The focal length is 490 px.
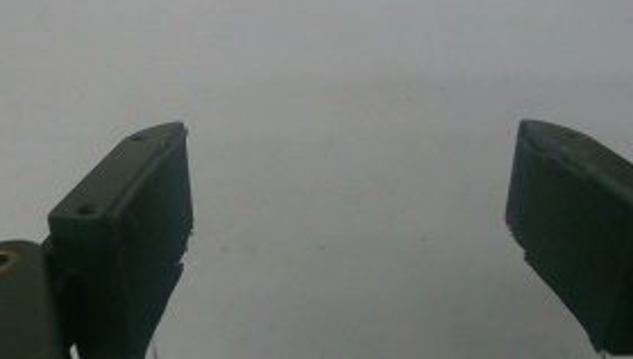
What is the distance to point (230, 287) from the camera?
0.14m

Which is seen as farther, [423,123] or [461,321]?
[423,123]

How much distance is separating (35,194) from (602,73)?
19.9cm

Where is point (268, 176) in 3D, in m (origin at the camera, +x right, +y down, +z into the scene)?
(-0.016, -0.001, 0.162)

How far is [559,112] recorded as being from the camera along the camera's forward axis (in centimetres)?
16.0

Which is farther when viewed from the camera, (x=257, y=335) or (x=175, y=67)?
(x=175, y=67)

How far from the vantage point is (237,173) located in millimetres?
165

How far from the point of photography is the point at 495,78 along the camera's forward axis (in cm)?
17.0

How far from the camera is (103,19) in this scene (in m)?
0.21

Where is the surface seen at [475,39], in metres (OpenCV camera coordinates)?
(0.059, -0.052, 0.180)

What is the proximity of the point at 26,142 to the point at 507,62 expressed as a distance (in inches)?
7.04

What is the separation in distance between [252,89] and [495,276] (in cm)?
10.4

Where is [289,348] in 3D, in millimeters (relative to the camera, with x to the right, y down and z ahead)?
(-7, 45, 135)

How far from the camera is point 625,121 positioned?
0.510 feet

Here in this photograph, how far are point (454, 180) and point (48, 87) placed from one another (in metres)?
0.16

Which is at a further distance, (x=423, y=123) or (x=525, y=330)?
(x=423, y=123)

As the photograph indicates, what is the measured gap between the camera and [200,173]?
6.55 inches

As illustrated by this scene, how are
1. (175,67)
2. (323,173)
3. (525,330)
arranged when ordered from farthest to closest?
(175,67) → (323,173) → (525,330)

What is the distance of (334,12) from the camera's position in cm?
19.7

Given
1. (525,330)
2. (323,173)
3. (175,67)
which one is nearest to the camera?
(525,330)

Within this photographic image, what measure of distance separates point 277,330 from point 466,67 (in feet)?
0.36

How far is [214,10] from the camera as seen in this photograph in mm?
206
